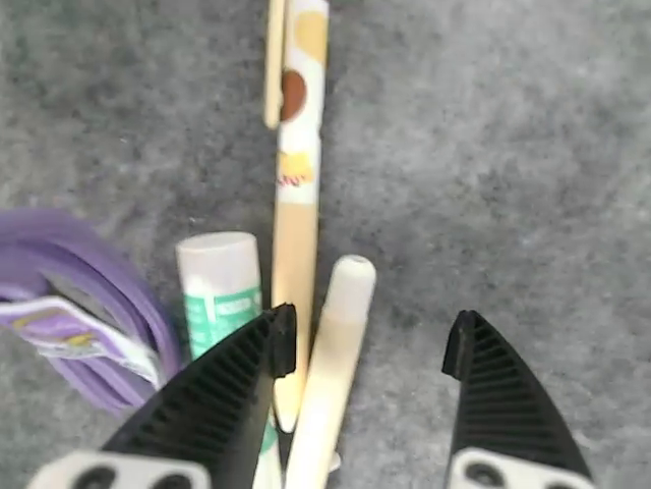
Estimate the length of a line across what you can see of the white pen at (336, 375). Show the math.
Actual span: about 1.3 cm
Edges: (308, 369), (353, 379)
Apparent span = sqrt((353 - 308)^2 + (379 - 369)^2) = 46 px
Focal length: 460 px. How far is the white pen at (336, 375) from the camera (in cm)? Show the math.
Depth = focal length * actual span / apparent span = 460 * 1.3 / 46 = 13.0 cm
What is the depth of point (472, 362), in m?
0.104
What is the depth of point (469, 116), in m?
0.124
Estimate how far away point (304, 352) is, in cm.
13.2
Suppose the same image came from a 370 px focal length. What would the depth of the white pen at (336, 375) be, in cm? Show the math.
Depth = focal length * actual span / apparent span = 370 * 1.3 / 46 = 10.5 cm
